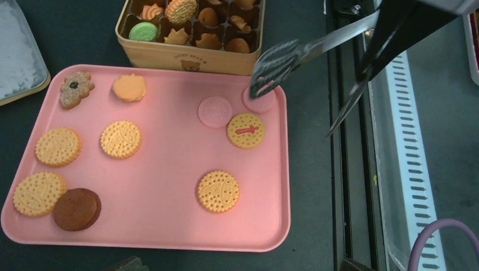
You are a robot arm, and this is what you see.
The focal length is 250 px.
<question>Would a robot be mistaken if it reported that the pink cookie located at column 215, row 109 appears right of the golden dotted round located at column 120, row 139 in the camera image?</question>
<answer>no</answer>
<question>Which way should the wrist camera pan, left or right, to push the yellow cookie located at column 40, row 188 out of the image soonest?</question>
<answer>right</answer>
<question>If each object's y is its pixel distance from the top edge of the image, which is farther from zero, the pink cookie located at column 215, row 109 or the yellow cookie located at column 40, row 188?</question>
<answer>the yellow cookie</answer>
<question>Where would you grab the pink tray located at column 153, row 217, its left or right side, to pull it in toward the middle of the image?</question>
<answer>right</answer>
<question>Which word should go in the gap of 'in real life, the pink tray located at column 153, row 217 is ___ than the pink cookie located at column 215, row 109', smaller or bigger?</question>
<answer>bigger</answer>
<question>If the pink tray located at column 153, row 217 and the pink cookie located at column 215, row 109 were moved into a crowded drawer, which would need the larger clear patch, the pink tray located at column 153, row 217 or the pink cookie located at column 215, row 109?</question>
<answer>the pink tray</answer>
